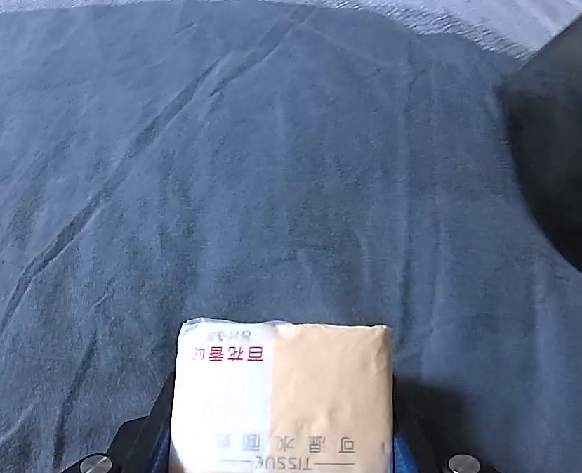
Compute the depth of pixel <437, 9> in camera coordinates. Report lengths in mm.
about 267 mm
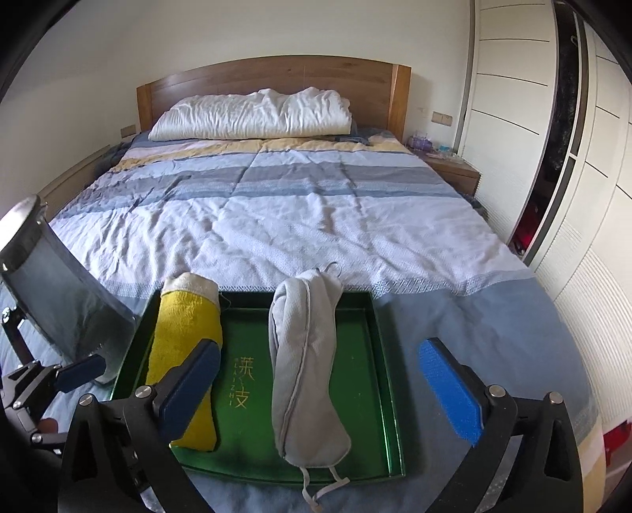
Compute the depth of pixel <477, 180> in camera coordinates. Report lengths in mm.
about 1300 mm
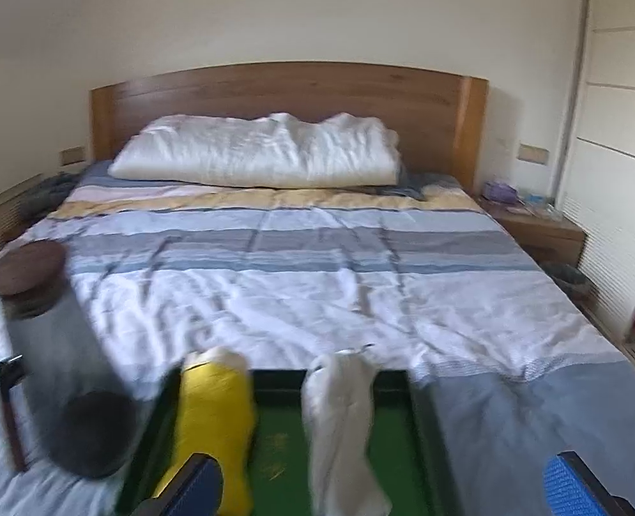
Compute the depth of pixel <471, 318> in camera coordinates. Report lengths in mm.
about 662 mm
